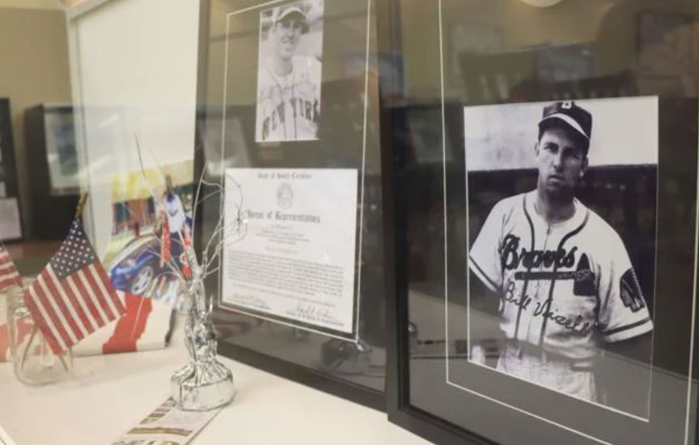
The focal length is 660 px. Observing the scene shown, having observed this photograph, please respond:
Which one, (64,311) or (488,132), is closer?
(488,132)

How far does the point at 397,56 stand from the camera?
76cm

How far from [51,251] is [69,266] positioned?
1.04 metres

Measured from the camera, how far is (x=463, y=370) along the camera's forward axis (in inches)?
28.6

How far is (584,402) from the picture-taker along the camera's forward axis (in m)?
0.62

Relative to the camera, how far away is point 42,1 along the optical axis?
2.09 m

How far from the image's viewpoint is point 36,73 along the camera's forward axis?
207 cm

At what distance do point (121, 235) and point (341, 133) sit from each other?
822 mm

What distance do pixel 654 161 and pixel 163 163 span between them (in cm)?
109

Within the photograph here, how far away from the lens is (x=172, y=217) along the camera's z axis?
127cm

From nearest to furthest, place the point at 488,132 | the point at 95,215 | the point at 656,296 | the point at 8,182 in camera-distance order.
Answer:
1. the point at 656,296
2. the point at 488,132
3. the point at 95,215
4. the point at 8,182

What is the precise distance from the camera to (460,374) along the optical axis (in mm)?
729

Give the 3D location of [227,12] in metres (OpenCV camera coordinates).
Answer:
(-0.20, -0.34, 1.06)

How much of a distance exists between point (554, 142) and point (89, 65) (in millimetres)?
1576

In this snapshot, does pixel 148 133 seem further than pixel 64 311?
Yes

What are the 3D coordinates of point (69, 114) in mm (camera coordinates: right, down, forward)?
(-851, -327, 1982)

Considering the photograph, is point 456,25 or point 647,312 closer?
point 647,312

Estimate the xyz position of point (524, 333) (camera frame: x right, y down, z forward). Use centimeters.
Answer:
(18, 11, 67)

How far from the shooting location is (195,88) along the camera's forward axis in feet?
4.22

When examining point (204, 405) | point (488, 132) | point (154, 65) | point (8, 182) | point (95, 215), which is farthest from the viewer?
point (8, 182)

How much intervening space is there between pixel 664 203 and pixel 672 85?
97 millimetres

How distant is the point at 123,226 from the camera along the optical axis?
152 cm

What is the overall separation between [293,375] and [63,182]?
4.68ft
